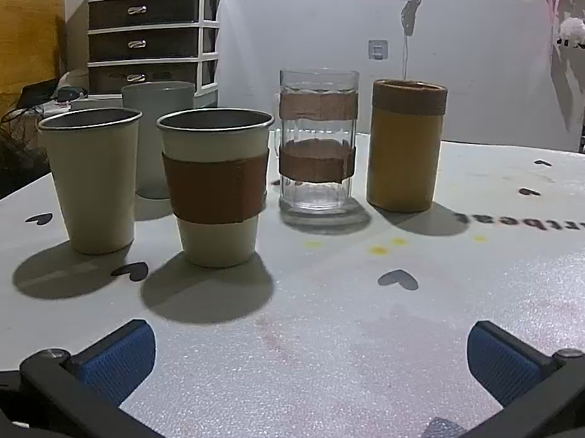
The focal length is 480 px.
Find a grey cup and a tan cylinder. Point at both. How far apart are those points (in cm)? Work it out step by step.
Grey cup: pixel (158, 99), depth ≈ 43.5 cm
Tan cylinder: pixel (408, 110), depth ≈ 41.4 cm
Difference in the image plane ≈ 23.6 cm
Depth difference = 43.5 - 41.4 = 2.1 cm
Total distance = √(difference in the image plane² + depth difference²) = √(23.6² + 2.1²) = 23.7 cm
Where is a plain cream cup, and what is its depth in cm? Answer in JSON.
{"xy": [91, 144], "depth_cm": 30.5}
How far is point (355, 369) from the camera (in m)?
0.237
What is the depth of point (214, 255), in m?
0.330
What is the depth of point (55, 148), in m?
0.303
